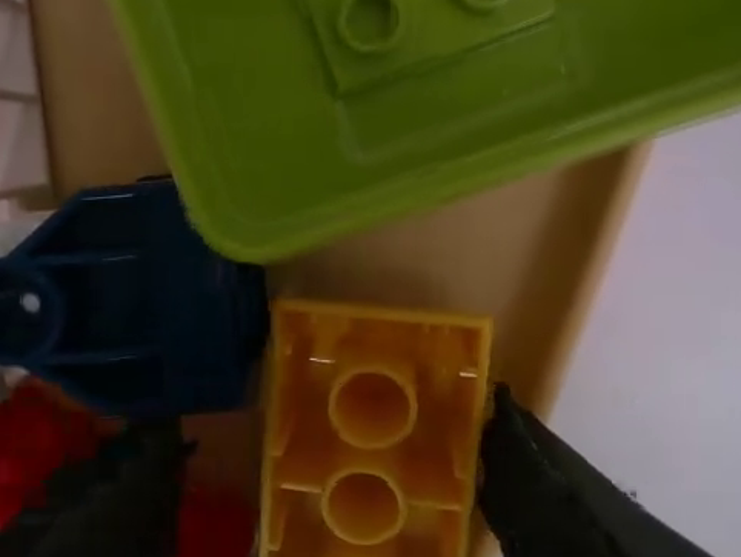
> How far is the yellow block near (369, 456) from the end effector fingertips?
About 0.9 cm
